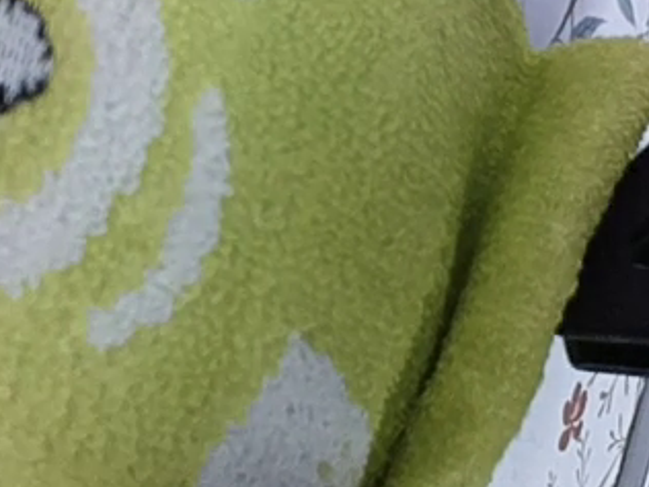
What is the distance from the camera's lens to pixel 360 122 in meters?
0.082

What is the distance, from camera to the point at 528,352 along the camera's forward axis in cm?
9.1

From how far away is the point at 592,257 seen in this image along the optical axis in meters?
0.094

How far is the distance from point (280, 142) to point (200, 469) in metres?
0.036

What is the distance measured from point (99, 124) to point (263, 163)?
2.1 centimetres

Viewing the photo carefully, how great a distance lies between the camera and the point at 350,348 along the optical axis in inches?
3.26

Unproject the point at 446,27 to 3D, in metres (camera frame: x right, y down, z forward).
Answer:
(0.016, -0.029, 0.090)

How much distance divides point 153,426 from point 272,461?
1.6 centimetres

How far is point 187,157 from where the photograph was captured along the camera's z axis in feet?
0.219

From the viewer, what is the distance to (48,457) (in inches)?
2.23

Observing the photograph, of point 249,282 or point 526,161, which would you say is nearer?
point 249,282

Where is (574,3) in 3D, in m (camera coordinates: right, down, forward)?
(0.058, -0.057, 0.151)

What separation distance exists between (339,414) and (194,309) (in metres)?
0.024

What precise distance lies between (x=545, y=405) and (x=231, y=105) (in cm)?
11.4

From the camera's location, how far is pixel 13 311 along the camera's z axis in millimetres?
54

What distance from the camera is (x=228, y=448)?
7.2 centimetres

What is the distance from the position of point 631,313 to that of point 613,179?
0.066ft

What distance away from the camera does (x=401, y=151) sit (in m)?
0.086

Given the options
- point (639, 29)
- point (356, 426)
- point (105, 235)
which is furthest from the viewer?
point (639, 29)

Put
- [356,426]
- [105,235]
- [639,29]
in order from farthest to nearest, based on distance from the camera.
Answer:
[639,29] > [356,426] > [105,235]

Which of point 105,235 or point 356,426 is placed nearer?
point 105,235

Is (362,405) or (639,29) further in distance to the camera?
(639,29)

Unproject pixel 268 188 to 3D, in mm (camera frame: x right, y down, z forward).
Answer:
(-6, -6, 75)
